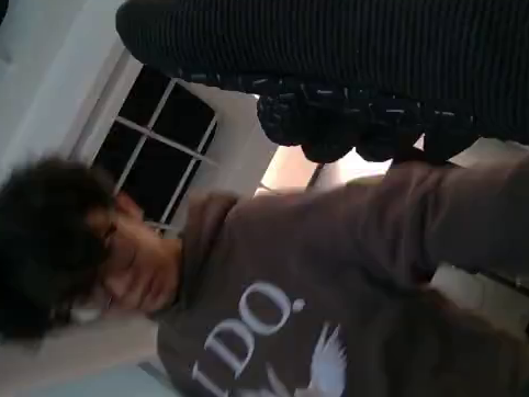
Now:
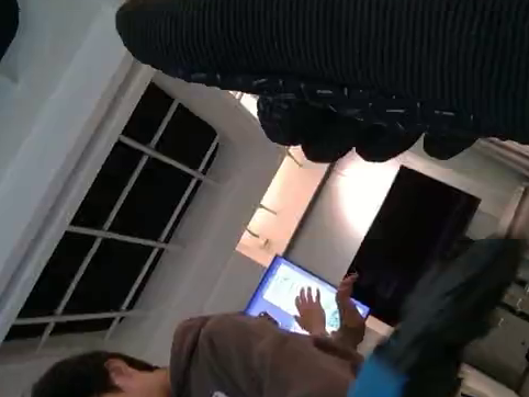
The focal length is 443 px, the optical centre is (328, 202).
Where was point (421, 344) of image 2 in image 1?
moved
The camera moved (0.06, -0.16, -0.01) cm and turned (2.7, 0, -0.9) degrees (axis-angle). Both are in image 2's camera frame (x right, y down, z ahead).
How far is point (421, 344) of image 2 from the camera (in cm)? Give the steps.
Match in image 1: it moved, so can't triangulate
Estimated depth ≈ 23.2 cm
